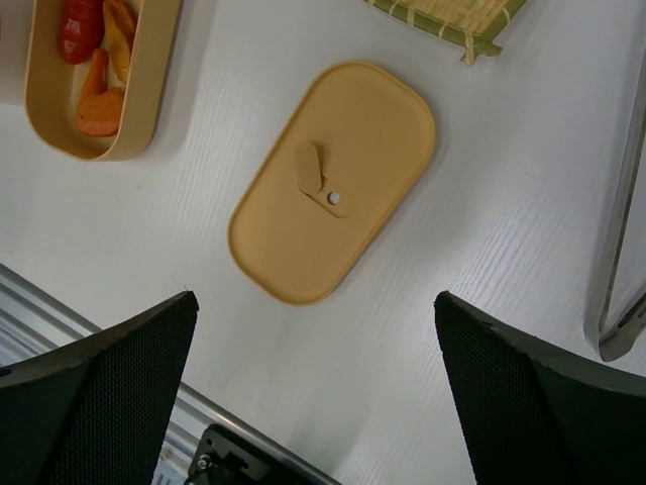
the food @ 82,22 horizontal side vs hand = left
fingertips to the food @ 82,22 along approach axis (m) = 0.256
